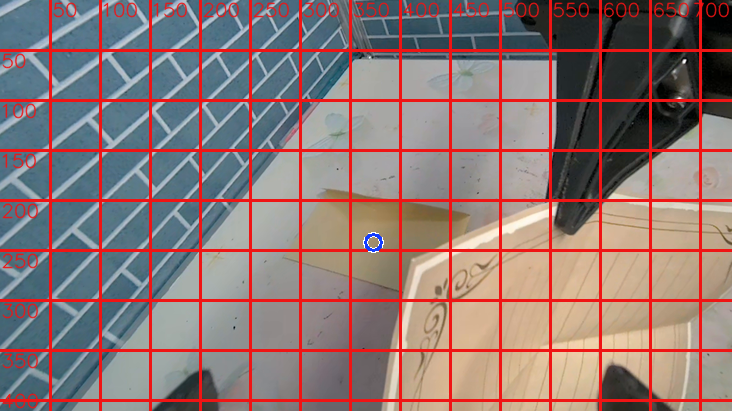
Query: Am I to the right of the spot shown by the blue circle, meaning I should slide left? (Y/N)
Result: Y
